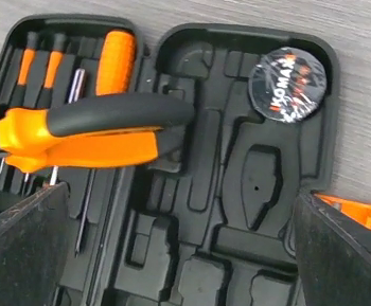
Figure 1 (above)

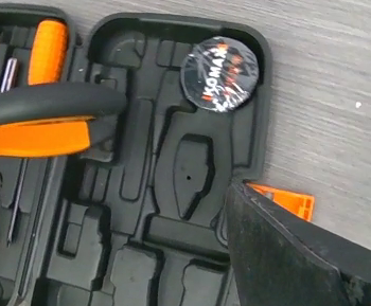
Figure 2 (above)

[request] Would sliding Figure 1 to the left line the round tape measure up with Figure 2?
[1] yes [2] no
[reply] 1
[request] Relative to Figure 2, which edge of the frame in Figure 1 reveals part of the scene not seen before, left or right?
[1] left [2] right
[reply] 1
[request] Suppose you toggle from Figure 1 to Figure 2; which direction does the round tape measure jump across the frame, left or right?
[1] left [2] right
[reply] 1
